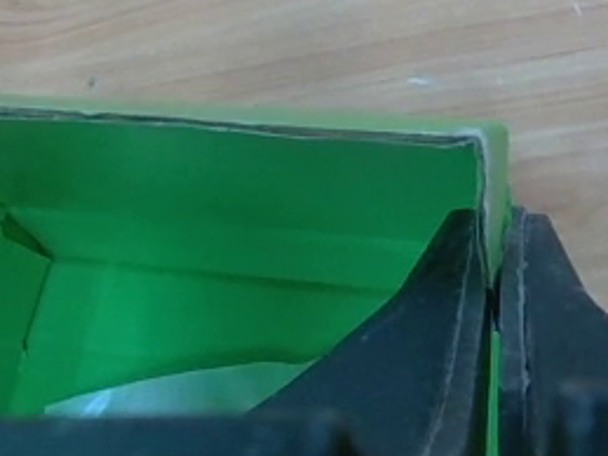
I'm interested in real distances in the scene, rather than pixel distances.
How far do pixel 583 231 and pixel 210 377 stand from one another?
8.7 cm

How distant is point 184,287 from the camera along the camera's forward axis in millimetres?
233

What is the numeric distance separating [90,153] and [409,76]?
0.095m

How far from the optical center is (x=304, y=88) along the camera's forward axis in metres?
0.246

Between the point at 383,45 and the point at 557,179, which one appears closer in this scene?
the point at 557,179

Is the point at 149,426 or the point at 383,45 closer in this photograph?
the point at 149,426

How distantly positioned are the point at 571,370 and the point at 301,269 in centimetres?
13.5

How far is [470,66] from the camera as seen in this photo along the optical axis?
0.235 m

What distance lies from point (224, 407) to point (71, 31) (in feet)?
0.356

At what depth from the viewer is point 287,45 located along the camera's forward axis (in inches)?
9.89

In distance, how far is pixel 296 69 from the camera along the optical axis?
248mm

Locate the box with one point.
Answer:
(212,184)

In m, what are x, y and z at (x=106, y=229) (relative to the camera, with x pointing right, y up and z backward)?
(-0.039, 0.000, -0.218)

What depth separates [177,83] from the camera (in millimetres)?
257

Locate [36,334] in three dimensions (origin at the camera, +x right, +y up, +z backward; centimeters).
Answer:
(-5.7, -2.3, -24.1)

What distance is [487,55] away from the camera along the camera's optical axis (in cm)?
23.4

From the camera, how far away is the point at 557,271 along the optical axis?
11.5 centimetres

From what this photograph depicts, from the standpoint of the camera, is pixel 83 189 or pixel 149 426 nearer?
pixel 149 426
